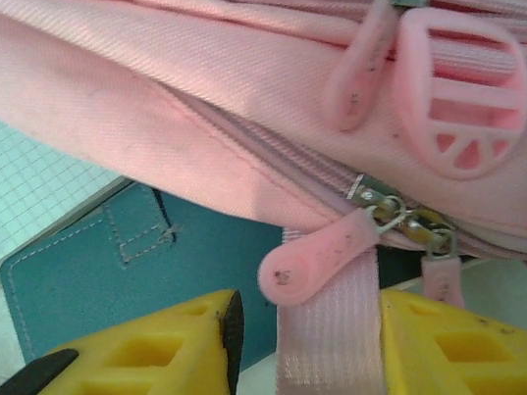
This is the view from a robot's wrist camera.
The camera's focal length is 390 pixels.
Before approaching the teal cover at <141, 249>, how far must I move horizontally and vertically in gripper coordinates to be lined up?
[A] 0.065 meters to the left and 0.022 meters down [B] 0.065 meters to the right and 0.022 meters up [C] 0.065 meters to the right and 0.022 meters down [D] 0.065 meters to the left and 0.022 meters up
A

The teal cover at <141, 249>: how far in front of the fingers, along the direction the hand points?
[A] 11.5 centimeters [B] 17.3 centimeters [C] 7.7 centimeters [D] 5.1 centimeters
D

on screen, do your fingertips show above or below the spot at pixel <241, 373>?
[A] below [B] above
B

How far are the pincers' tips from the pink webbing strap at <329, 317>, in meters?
0.007 meters

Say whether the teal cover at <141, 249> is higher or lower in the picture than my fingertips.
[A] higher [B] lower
A

